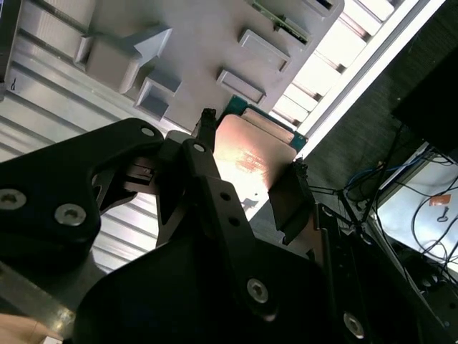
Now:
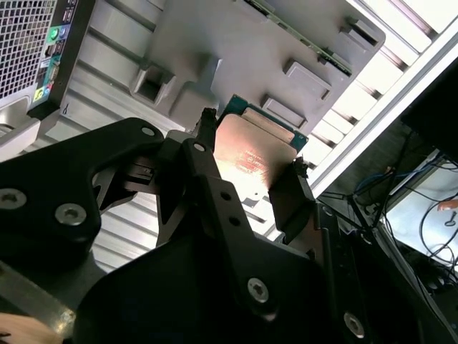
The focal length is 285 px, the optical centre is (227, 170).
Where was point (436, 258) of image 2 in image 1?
[429, 255]
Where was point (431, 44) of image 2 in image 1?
[394, 11]
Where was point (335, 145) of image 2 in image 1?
[299, 123]
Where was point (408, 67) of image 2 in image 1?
[371, 37]
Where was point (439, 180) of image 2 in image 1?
[430, 175]
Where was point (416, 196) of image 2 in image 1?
[408, 191]
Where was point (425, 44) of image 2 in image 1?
[387, 11]
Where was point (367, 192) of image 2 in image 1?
[358, 187]
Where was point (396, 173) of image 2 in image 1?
[386, 167]
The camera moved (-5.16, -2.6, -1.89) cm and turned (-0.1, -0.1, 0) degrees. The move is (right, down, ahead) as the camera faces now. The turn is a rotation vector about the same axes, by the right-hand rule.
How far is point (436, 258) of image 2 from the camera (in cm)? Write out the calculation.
In image 1: (429, 255)
Lens distortion: small
With the camera's turn undone = (429, 255) rotated by (0.1, 0.1, 0) degrees = (430, 255)
Disparity in x = 430 − 436 = -6 px, too small to triangulate
Depth ≈ 151.4 cm
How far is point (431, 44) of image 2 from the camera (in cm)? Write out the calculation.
In image 1: (394, 11)
Lens distortion: small
With the camera's turn undone = (394, 11) rotated by (0.1, 0.1, 0) degrees = (395, 10)
Disparity in x = 395 − 431 = -36 px
Pixels from centre = 395 − 227 = 168 px
Depth = (focal length × move right − pixels from centre × move ahead) ÷ disparity = (285 × (-5.16) − 168 × (-1.89)) ÷ (-36) = (-1470.6 − (-317.52)) ÷ (-36) = -1153.08 ÷ (-36) = 32.0 cm
